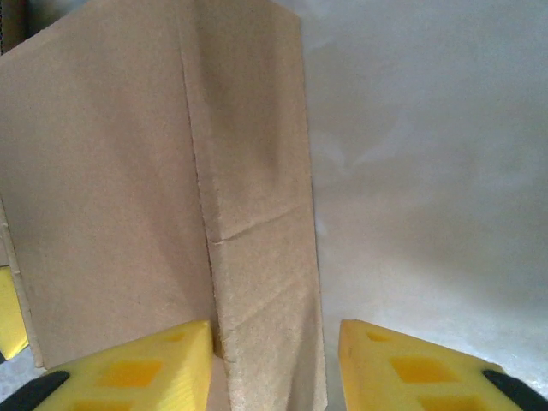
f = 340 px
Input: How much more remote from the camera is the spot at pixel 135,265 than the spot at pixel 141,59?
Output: 0.9 inches
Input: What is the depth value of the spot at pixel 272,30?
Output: 3.9 inches
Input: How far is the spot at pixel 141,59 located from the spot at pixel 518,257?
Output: 4.6 inches
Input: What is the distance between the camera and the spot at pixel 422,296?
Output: 4.3 inches
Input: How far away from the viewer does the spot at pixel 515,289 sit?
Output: 3.7 inches
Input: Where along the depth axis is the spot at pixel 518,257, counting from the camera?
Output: 3.6 inches
